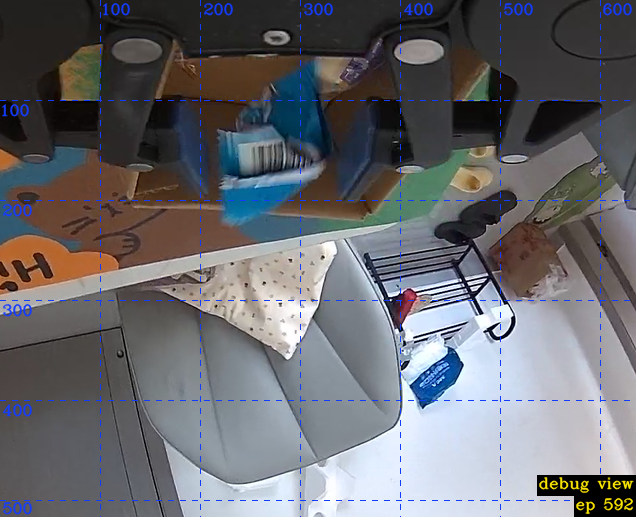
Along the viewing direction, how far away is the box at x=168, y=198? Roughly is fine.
0.2 metres
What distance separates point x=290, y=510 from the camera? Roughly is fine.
1.6 metres
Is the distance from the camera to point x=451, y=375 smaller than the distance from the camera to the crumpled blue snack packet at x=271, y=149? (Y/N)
N
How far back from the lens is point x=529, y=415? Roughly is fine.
2.1 metres
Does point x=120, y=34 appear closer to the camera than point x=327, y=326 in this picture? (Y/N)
Y
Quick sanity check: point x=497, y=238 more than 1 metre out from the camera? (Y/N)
Y
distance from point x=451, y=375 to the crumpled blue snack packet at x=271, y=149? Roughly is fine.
1.9 metres
